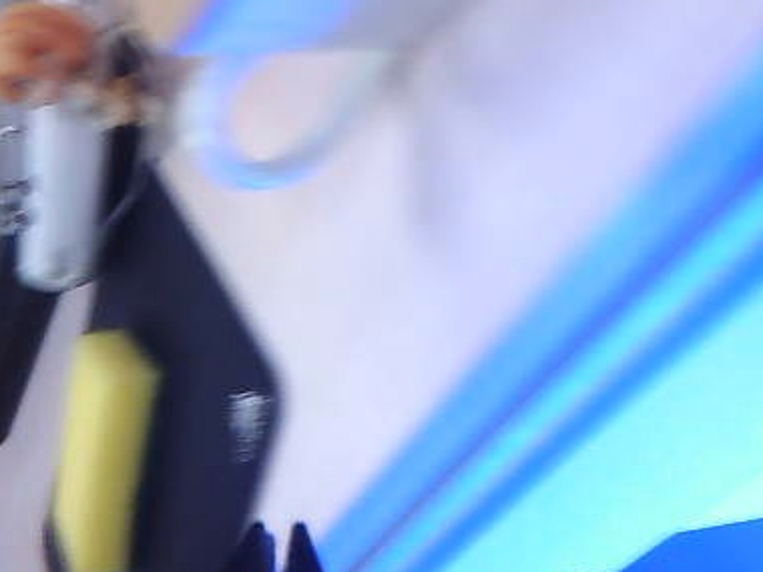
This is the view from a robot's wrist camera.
Should you shift left or right to be lined up with the sponge seen at 115,378?
[1] left
[2] right
Answer:
1
how much further does the gripper need to advance to be level with the sponge seen at 115,378
[1] 38.5 cm
[2] 25.1 cm
Answer:
2
